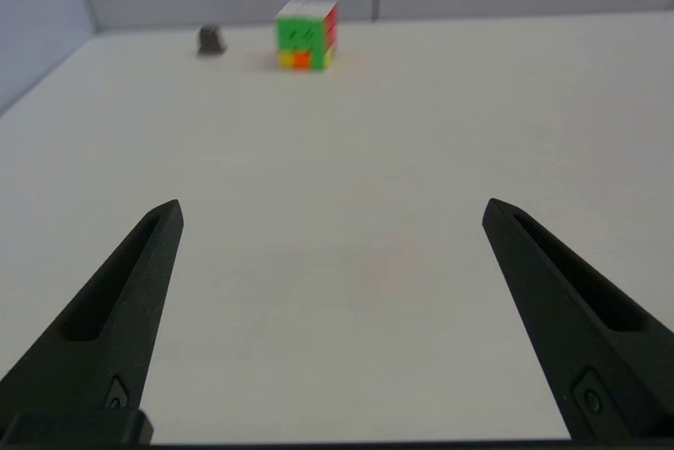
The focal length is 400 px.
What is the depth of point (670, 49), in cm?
47.9
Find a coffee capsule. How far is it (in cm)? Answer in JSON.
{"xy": [210, 40], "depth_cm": 49.2}
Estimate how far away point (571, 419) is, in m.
0.080
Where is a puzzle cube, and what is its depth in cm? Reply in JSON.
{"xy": [306, 34], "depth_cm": 43.5}
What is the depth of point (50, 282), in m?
0.243
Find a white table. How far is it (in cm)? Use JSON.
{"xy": [340, 188], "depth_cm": 30.2}
